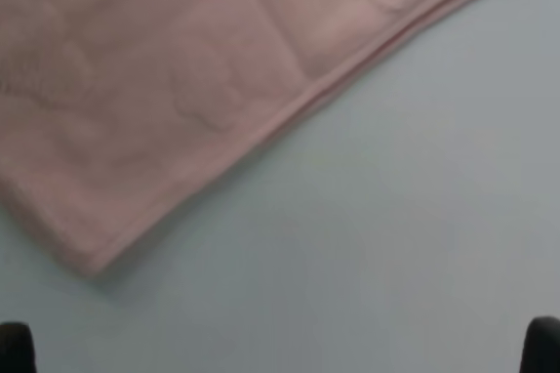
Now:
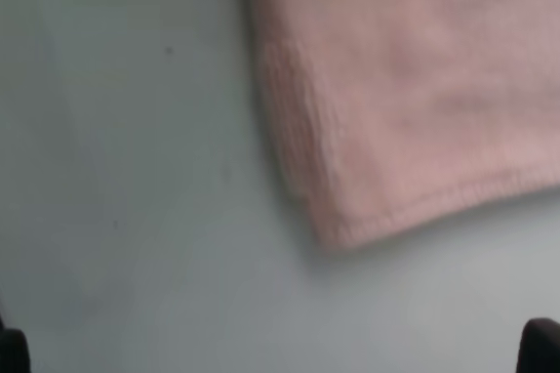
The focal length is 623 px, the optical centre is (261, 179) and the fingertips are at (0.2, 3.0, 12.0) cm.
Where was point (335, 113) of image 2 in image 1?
[42, 196]
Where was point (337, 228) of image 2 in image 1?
[85, 263]
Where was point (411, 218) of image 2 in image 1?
[128, 237]
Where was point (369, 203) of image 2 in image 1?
[95, 239]
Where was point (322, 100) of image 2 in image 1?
[28, 193]
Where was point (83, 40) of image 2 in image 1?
out of view
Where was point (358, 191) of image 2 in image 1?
[82, 235]
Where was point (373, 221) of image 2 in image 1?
[103, 249]
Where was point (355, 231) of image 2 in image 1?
[95, 259]
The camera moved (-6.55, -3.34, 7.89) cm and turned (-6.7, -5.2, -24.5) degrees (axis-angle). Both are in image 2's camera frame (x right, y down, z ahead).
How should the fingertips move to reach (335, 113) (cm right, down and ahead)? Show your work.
Same point in image 1: (42, 196)
Lens distortion: small
Without the rotation = (42, 196) rotated by (6.7, 5.2, 24.5) degrees = (128, 46)
Parallax in x = 128 - 335 = -207 px
Pixels from centre = 128 - 261 = -133 px
Depth = (focal length * move right - pixels from centre * move ahead) / parallax = (623 * (-6.55) - (-133) * 7.89) / (-207) = (-4080.65 - (-1049.37)) / (-207) = -3031.28 / (-207) = 14.6 cm
Right of the camera = (x - centre x) * depth / focal length = (335 - 261) * 14.6 / 623 = 1.7 cm
Down from the camera = (y - centre y) * depth / focal length = (113 - 179) * 14.6 / 623 = -1.5 cm
Offset = (right, down, depth) - fingertips = (1.7, -1.5, 14.6) - (0.2, 3.0, 12.0) = (1.5, -4.5, 2.6) cm
If I closed now, would that point be between the fingertips? no
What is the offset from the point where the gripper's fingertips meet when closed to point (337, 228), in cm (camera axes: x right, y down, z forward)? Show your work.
Same point in image 1: (85, 263)
Lens distortion: small
Without the rotation = (85, 263) rotated by (6.7, 5.2, 24.5) degrees = (140, 124)
Parallax in x = 140 - 337 = -197 px
Pixels from centre = 140 - 261 = -121 px
Depth = (focal length * move right - pixels from centre * move ahead) / parallax = (623 * (-6.55) - (-121) * 7.89) / (-197) = (-4080.65 - (-954.69)) / (-197) = -3125.96 / (-197) = 15.9 cm
Right of the camera = (x - centre x) * depth / focal length = (337 - 261) * 15.9 / 623 = 1.9 cm
Down from the camera = (y - centre y) * depth / focal length = (228 - 179) * 15.9 / 623 = 1.3 cm
Offset = (right, down, depth) - fingertips = (1.9, 1.3, 15.9) - (0.2, 3.0, 12.0) = (1.7, -1.7, 3.9) cm
If I closed now, would that point be between the fingertips? no
